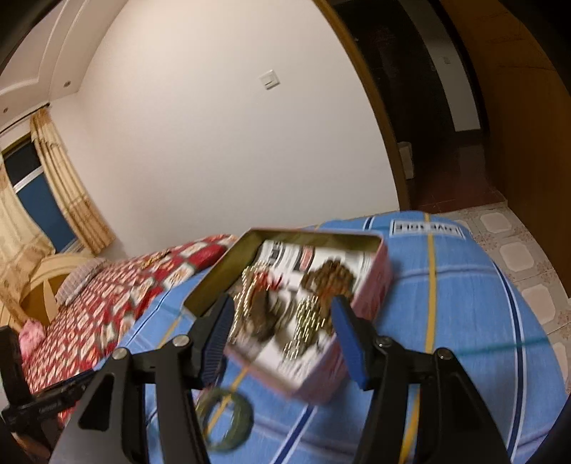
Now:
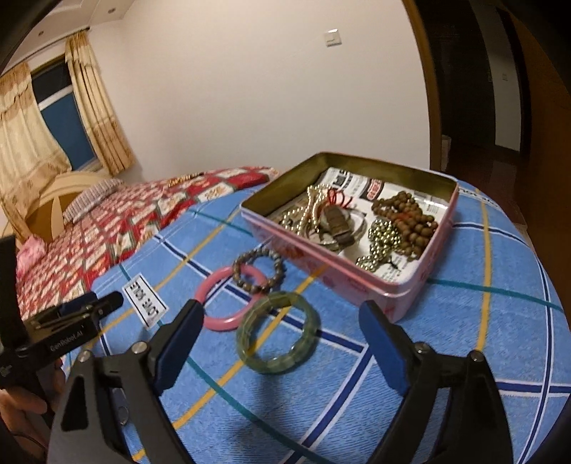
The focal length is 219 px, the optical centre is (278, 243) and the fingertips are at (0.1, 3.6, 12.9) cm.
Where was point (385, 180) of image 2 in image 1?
[316, 244]
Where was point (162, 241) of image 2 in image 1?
[135, 335]
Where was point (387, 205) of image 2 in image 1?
[314, 279]
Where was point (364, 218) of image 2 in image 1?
[293, 297]
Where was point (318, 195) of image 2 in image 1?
[254, 277]
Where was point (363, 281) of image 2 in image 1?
[277, 385]
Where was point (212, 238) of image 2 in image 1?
[173, 331]
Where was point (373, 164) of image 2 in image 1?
[299, 233]
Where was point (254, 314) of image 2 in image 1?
[202, 404]
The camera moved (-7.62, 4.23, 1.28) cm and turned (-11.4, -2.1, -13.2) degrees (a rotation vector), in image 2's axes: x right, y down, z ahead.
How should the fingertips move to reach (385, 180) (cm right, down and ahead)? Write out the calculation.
In image 1: (316, 244)
Lens distortion: too large to triangulate
Estimated depth ≈ 24.0 cm
Right of the camera ≈ 13.3 cm
Down from the camera ≈ -7.9 cm
From the fingertips = (right, down, depth) − fingertips = (13.3, -7.9, 24.0) − (0.1, 3.6, 12.9) = (13.2, -11.5, 11.1) cm
If I closed now, would that point be between the fingertips? no
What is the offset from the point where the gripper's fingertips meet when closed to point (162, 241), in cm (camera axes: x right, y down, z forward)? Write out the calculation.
In image 1: (135, 335)
Lens distortion: too large to triangulate
Estimated depth ≈ 31.1 cm
Right of the camera ≈ -18.3 cm
Down from the camera ≈ -0.3 cm
From the fingertips = (right, down, depth) − fingertips = (-18.3, -0.3, 31.1) − (0.1, 3.6, 12.9) = (-18.4, -3.9, 18.2) cm
If I closed now, would that point be between the fingertips? no
